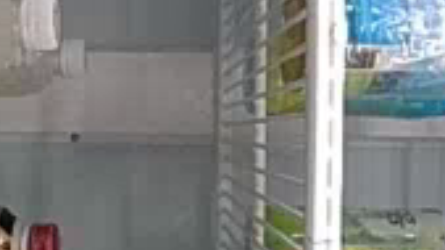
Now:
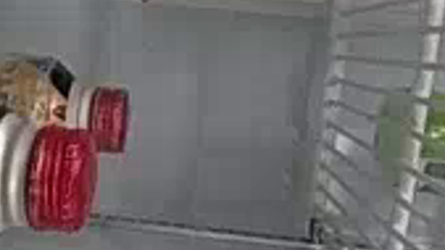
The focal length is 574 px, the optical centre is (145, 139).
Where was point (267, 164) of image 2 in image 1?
out of view
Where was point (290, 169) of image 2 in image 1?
out of view
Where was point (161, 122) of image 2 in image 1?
[95, 235]
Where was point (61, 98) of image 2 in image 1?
[6, 235]
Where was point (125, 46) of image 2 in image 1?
[60, 177]
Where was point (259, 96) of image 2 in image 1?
[170, 208]
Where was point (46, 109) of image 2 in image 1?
out of view
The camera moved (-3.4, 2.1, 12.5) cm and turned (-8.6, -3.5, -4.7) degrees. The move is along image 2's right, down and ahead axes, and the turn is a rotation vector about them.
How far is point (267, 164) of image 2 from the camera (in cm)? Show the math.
In image 1: out of view, so can't triangulate
Estimated depth ≈ 48.6 cm
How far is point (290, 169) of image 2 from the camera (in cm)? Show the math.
In image 1: out of view, so can't triangulate
Estimated depth ≈ 48.5 cm
